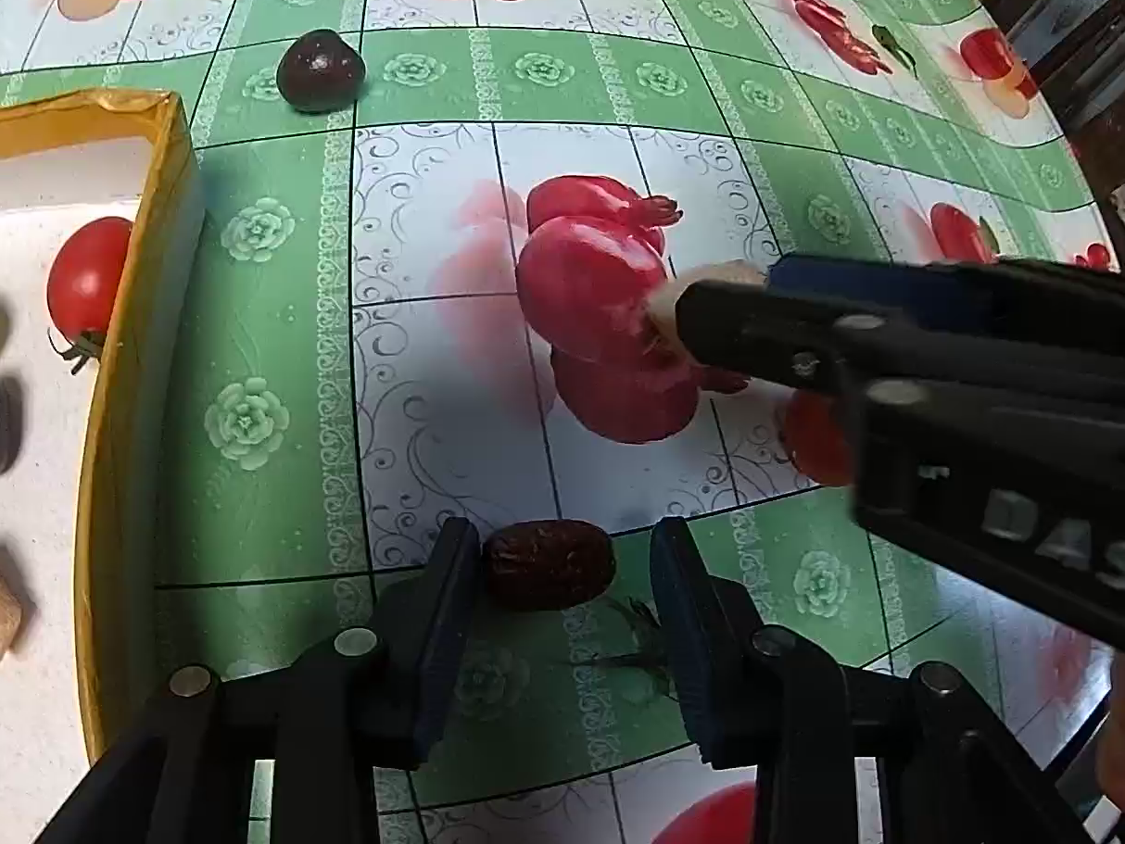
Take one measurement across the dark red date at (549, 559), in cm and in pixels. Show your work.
True span ≈ 2.0 cm
Edges: (547, 519), (552, 611)
Apparent span = sqrt((552 - 547)^2 + (611 - 519)^2) = 92 px
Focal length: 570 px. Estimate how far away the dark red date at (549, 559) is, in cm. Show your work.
Depth = focal length * true span / apparent span = 570 * 2.0 / 92 = 12.4 cm
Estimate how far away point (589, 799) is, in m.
0.111
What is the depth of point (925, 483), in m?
0.053
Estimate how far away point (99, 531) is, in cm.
7.2
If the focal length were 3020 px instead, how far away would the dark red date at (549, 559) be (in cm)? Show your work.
Depth = focal length * true span / apparent span = 3020 * 2.0 / 92 = 65.7 cm
